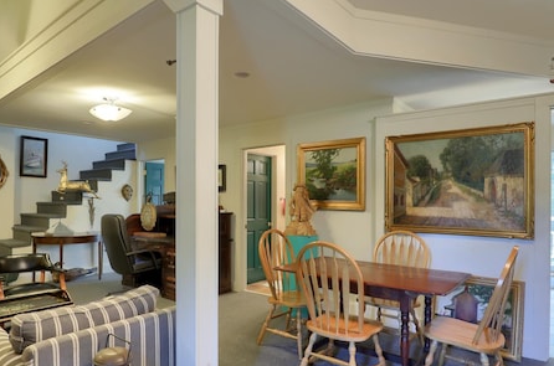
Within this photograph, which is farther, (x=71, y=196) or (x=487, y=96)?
(x=71, y=196)

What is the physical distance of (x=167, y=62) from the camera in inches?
117

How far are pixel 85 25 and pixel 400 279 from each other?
2.88 meters

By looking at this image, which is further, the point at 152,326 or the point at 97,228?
the point at 97,228

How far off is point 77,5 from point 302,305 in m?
2.86

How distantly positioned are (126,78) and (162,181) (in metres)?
4.22

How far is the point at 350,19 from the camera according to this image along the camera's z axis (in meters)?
2.73

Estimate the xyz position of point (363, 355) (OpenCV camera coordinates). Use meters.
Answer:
(0.70, 1.43, 3.02)

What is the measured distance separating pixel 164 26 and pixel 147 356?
77.5 inches

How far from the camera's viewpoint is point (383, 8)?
2.81 m

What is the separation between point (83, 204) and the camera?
5.87 metres

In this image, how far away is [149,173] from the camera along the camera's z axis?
711cm

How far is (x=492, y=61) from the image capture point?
323 centimetres

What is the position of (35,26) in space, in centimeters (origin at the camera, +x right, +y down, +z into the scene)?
(-220, -142, 322)

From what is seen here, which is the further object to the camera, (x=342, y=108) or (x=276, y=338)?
(x=342, y=108)

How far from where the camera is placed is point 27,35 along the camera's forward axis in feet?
10.9

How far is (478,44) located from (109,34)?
112 inches

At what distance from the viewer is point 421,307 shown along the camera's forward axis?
11.6 feet

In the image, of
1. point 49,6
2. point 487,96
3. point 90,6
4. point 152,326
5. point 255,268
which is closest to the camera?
point 152,326

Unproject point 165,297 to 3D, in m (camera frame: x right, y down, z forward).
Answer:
(-1.48, 1.51, 4.65)

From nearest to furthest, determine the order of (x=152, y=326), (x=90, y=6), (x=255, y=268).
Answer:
(x=152, y=326) → (x=90, y=6) → (x=255, y=268)

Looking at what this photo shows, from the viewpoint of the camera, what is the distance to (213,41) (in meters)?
1.83

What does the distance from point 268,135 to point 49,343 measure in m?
3.91
